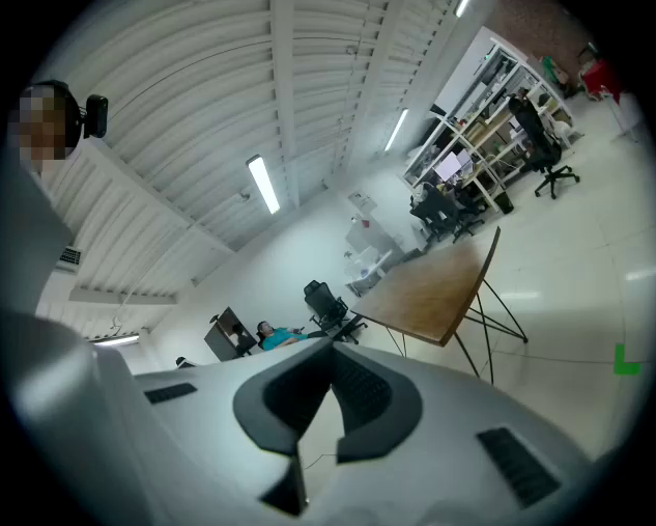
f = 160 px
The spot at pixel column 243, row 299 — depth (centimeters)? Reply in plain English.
The camera is separated from the spot at pixel column 243, row 299 by 244.3 centimeters.

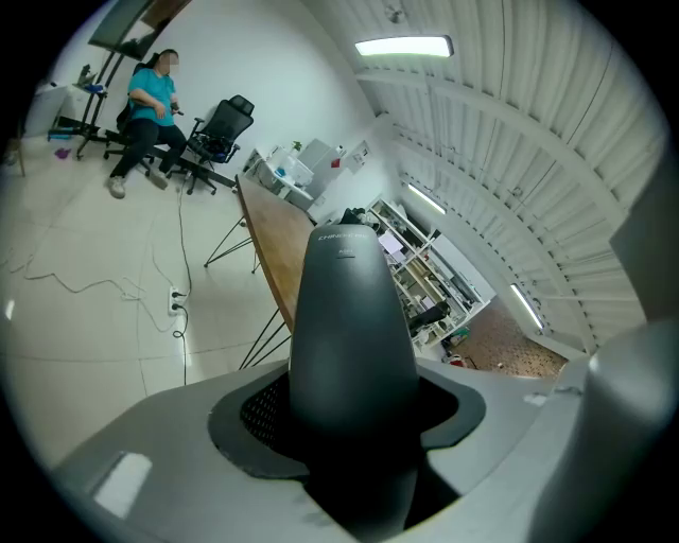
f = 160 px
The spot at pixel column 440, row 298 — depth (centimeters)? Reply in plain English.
The camera is separated from the spot at pixel column 440, row 298 by 281.4 centimeters.

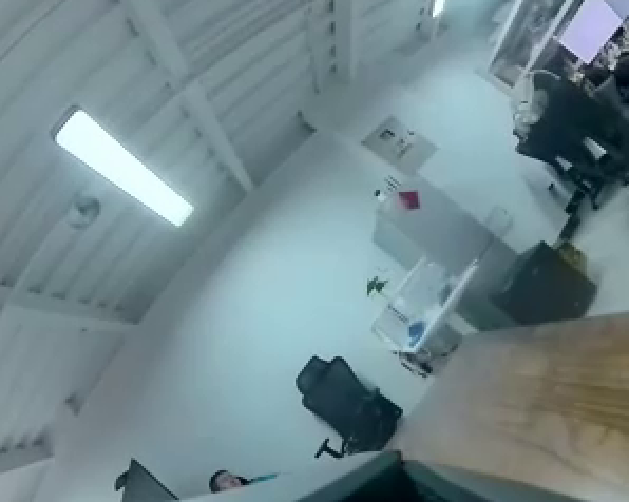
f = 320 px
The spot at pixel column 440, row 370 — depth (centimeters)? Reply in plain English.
The camera is separated from the spot at pixel column 440, row 370 by 206.9 centimeters.

